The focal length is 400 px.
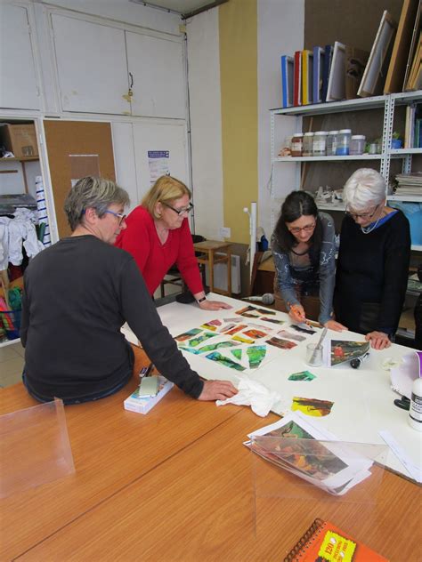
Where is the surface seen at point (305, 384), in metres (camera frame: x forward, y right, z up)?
(1.38, 0.33, -0.36)

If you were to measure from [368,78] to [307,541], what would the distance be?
271cm

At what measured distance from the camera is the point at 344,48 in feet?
9.13

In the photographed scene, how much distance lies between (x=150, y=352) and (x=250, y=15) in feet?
12.3

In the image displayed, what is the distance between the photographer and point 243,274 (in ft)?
14.4

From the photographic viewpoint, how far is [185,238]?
7.04 feet

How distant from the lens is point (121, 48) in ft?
12.8

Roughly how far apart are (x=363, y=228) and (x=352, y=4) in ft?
7.18

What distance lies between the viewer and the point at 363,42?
9.84 feet

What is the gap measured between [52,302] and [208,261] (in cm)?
291

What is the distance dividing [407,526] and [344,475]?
15 centimetres

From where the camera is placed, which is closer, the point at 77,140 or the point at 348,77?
the point at 348,77

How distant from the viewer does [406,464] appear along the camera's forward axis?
3.30ft

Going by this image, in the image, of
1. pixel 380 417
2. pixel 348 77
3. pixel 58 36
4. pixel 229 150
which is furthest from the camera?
pixel 229 150

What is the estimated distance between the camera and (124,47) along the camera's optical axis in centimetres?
393

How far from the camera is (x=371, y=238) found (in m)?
1.88

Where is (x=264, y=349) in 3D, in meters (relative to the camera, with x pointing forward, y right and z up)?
(1.64, 0.22, -0.28)

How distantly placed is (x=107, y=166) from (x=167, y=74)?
4.26 ft

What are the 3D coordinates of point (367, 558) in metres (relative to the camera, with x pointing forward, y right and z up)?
(0.77, 0.30, -0.53)

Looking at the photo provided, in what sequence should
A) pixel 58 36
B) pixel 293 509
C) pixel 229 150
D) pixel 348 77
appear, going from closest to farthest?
pixel 293 509, pixel 348 77, pixel 58 36, pixel 229 150

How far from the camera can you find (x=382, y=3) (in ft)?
9.38

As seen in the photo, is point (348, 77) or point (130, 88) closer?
point (348, 77)

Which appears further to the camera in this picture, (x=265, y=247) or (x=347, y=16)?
(x=265, y=247)
